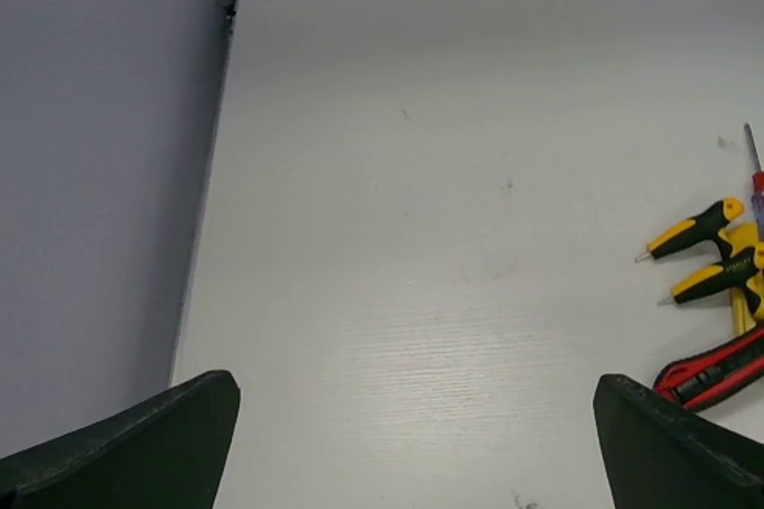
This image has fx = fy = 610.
Is a small rightward camera yaw a good way to centre the red-and-black tool handle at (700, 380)? Answer in JSON. Answer: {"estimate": "yes"}
Measured horizontally, which side edge of the photo is a shorter distance from the red-and-black tool handle: left or right? Answer in JSON. Answer: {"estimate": "right"}
